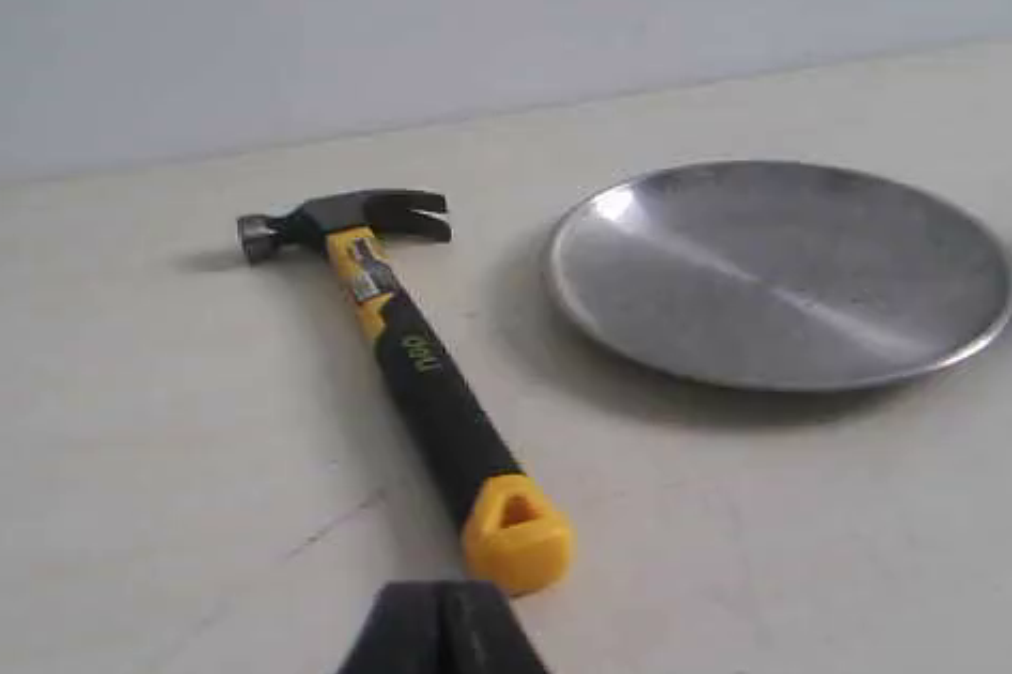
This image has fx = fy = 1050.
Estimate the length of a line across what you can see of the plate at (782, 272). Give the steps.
Real size ≈ 19.4 cm
Edge pixels: (548, 277), (1010, 277)
Size in pixels = 1010 − 548 = 462 px
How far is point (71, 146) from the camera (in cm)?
67.9
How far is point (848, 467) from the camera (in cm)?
37.9
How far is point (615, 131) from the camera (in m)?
0.671
